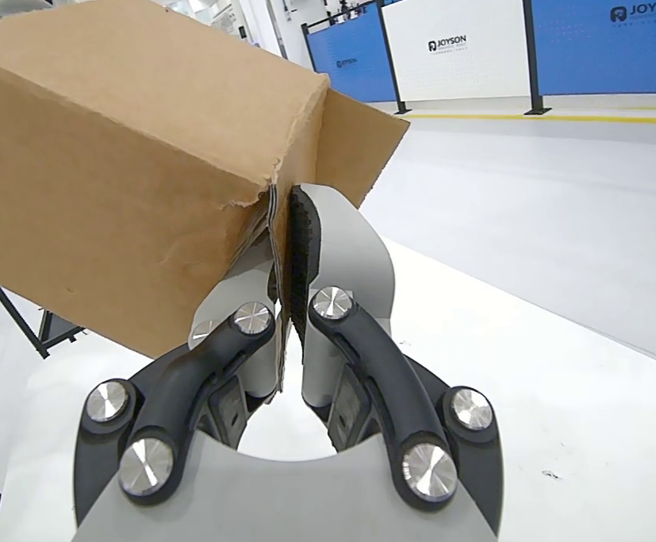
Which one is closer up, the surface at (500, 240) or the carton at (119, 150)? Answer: the carton at (119, 150)
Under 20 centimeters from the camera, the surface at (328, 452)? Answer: nope
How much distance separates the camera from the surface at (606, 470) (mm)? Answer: roughly 297 millimeters
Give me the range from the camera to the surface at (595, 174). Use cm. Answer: roughly 199.5 centimeters
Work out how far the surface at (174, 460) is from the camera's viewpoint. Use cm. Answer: roughly 6.2 centimeters
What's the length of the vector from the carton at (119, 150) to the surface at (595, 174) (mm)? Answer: roughly 2434 millimeters
